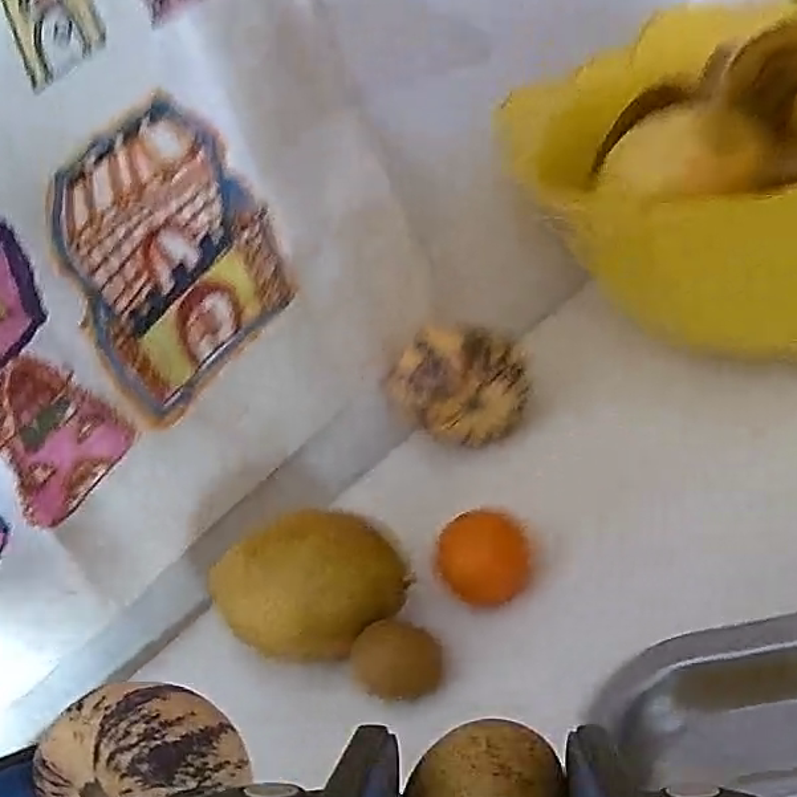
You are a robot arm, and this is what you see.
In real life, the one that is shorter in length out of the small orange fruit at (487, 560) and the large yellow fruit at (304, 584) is the small orange fruit.
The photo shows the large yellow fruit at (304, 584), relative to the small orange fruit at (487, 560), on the left.
